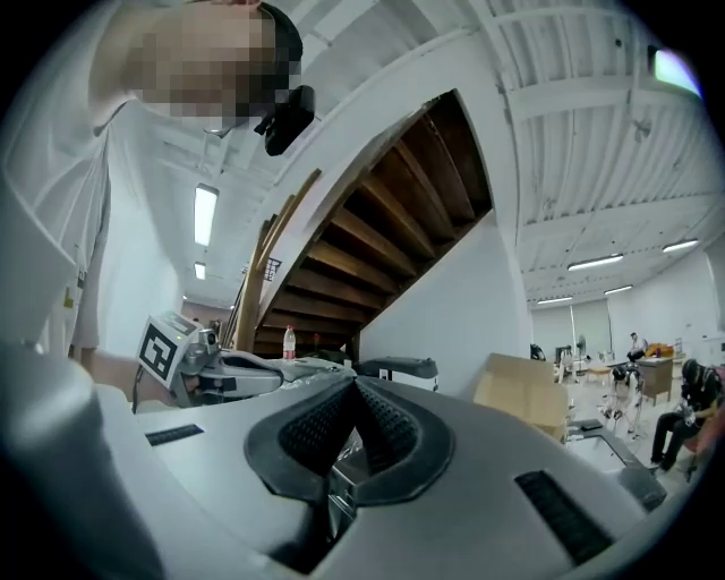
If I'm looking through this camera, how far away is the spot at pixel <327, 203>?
91.7 centimetres.
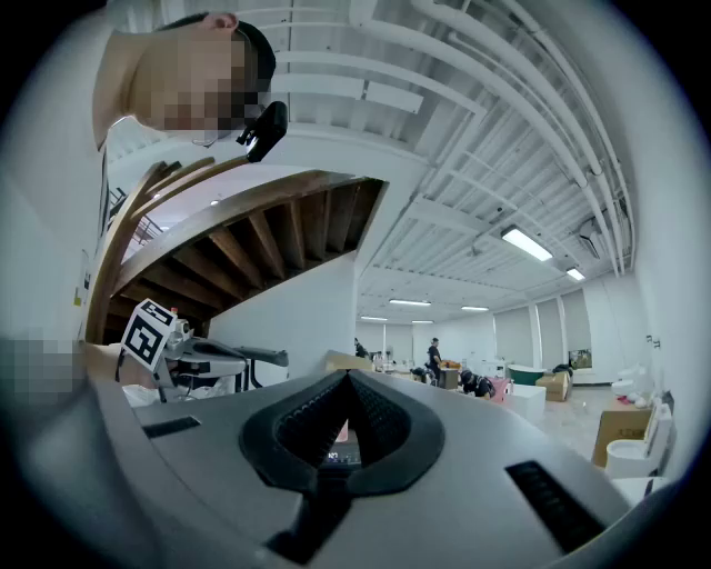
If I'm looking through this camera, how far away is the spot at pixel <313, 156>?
90.6 centimetres.
